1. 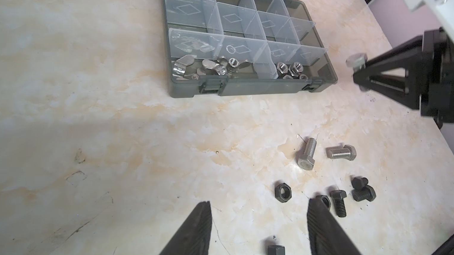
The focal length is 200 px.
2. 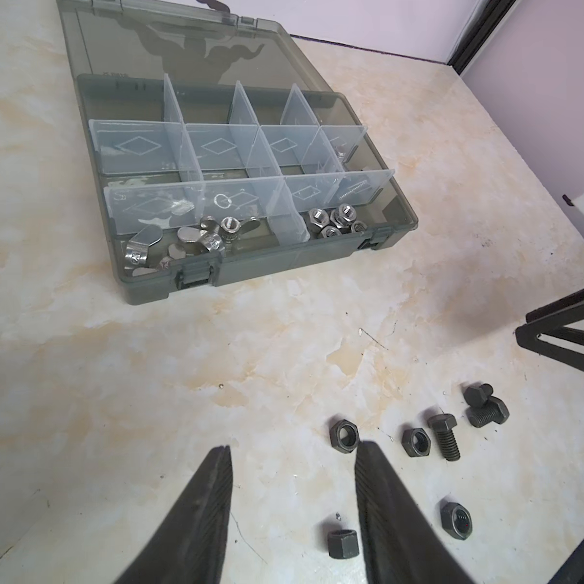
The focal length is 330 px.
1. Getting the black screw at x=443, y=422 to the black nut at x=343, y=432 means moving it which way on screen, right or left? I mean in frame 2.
left
